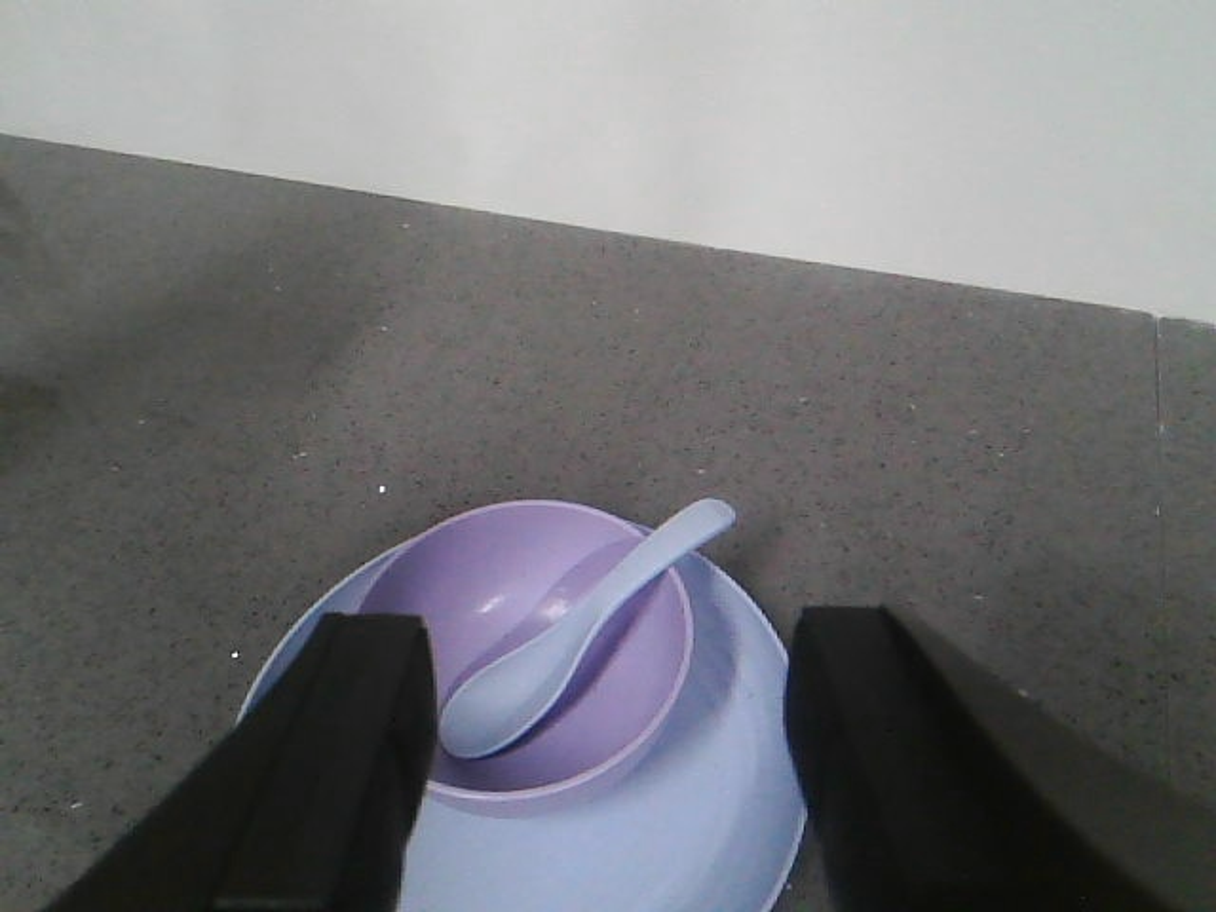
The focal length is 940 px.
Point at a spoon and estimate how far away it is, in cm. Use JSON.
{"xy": [580, 629], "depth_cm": 38.4}
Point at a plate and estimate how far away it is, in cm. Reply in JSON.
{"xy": [703, 800], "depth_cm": 36.4}
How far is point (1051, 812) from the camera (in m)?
0.071
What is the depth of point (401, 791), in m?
0.093
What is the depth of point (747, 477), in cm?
49.9
